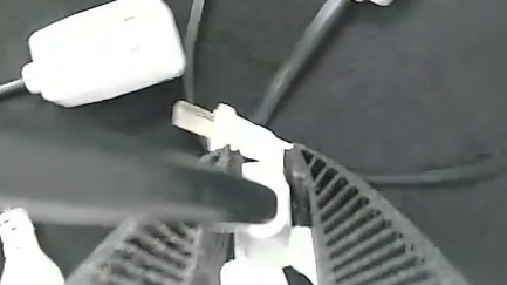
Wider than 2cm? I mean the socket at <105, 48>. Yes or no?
yes

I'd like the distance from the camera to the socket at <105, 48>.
roughly 0.193m

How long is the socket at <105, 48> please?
roughly 0.060m

